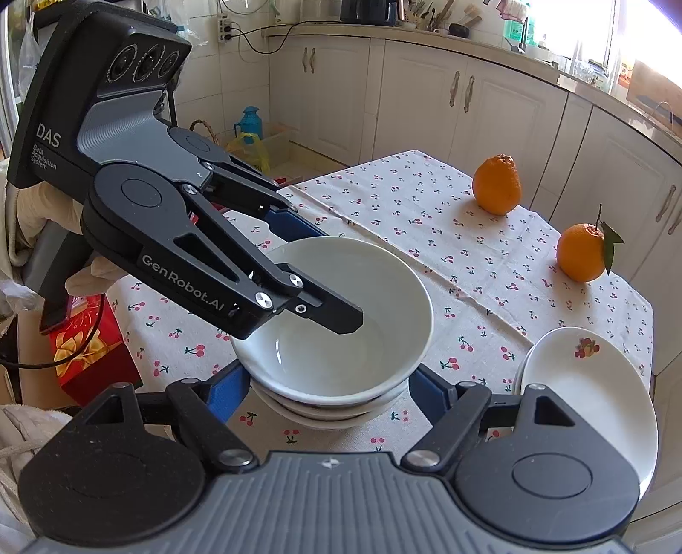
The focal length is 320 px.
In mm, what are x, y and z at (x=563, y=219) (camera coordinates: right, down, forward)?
(793, -250, 849)

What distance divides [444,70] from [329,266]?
1138 mm

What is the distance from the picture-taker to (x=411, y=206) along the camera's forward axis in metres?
0.429

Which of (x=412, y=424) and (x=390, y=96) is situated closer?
(x=412, y=424)

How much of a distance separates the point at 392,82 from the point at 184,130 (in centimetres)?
123.7

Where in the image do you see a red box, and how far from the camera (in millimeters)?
[106, 373], 387 millimeters

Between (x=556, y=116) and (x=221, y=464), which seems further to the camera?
(x=556, y=116)

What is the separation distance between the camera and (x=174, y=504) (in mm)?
39

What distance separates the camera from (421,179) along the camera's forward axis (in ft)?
1.615

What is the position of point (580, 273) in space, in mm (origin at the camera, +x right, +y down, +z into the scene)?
(336, -26, 329)

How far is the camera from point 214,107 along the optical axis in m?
1.486

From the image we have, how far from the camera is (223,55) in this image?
129.7 cm

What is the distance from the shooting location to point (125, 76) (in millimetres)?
86

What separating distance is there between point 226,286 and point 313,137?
1.734 metres

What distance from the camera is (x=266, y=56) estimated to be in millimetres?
1447

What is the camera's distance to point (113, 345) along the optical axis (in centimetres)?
38.9

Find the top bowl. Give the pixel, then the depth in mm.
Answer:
(383,327), 173 mm

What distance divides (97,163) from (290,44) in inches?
70.30

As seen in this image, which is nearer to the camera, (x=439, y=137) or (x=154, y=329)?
(x=154, y=329)
